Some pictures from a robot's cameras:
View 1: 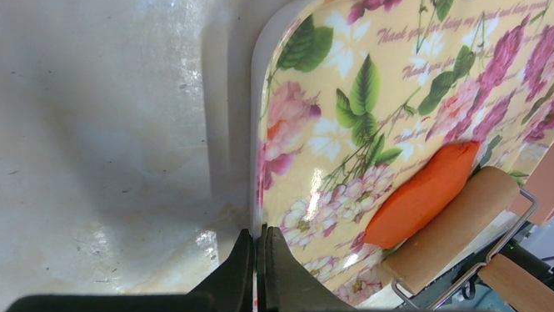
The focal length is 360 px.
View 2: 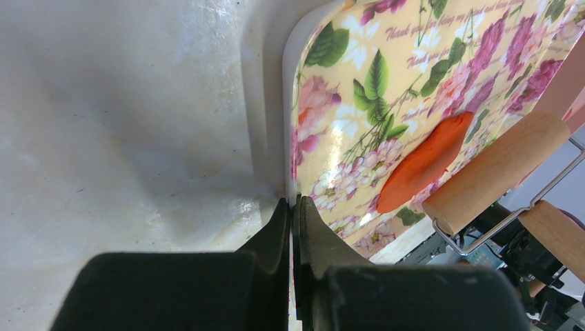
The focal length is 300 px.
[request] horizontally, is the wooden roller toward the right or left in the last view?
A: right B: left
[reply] A
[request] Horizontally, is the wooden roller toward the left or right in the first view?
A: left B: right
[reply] B
